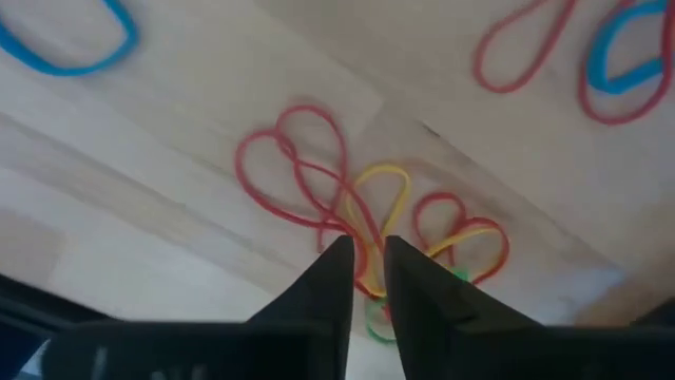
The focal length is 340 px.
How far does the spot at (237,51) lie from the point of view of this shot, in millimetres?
126 millimetres
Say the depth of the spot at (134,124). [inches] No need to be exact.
5 inches
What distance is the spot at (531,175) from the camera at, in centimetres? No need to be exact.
16 centimetres
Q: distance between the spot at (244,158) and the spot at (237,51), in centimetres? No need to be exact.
4 centimetres
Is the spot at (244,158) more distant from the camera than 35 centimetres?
no
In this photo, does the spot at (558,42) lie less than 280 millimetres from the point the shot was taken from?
yes
